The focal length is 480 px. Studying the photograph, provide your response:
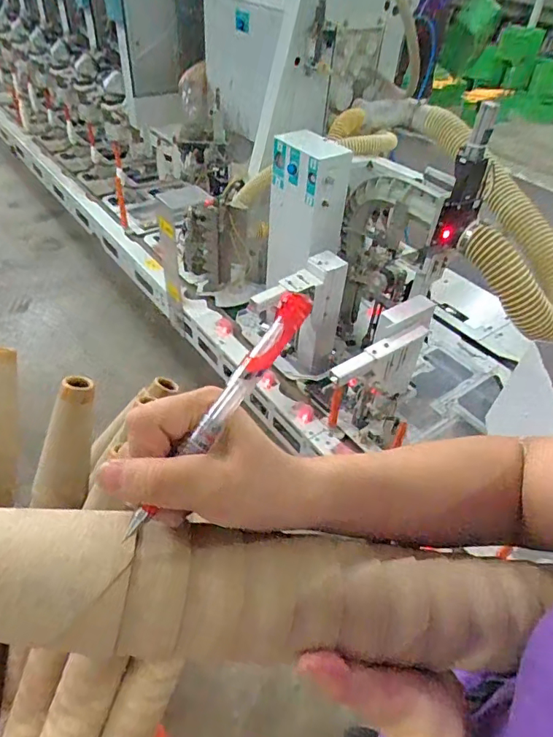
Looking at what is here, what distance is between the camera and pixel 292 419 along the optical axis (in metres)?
1.314

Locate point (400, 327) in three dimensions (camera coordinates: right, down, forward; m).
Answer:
(0.294, -0.098, 1.148)

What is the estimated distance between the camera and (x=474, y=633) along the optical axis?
0.959 ft

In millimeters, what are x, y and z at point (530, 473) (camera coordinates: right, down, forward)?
(178, 73, 339)

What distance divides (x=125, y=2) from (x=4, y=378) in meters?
2.341

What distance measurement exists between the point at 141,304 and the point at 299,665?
2520mm

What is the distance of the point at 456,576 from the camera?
30.4 cm

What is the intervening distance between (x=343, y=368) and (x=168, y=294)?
866 mm

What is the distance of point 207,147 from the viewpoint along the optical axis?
1847 mm

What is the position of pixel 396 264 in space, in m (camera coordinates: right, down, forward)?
(0.313, -0.271, 1.260)

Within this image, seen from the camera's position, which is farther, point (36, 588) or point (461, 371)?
point (461, 371)

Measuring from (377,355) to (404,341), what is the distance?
0.089 m

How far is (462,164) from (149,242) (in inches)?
54.67

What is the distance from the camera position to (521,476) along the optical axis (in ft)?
1.110

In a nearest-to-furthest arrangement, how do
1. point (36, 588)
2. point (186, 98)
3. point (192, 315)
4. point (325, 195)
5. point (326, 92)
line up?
point (36, 588) < point (325, 195) < point (192, 315) < point (326, 92) < point (186, 98)

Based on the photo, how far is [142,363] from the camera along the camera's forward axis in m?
2.124

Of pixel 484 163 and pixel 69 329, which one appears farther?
pixel 69 329

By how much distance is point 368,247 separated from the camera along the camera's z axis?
1368mm

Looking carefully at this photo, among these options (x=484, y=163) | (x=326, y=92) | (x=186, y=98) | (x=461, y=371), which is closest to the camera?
(x=484, y=163)

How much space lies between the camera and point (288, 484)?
26.5cm

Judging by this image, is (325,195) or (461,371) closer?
(325,195)

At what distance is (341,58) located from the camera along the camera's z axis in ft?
5.766

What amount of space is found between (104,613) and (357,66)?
6.430 feet
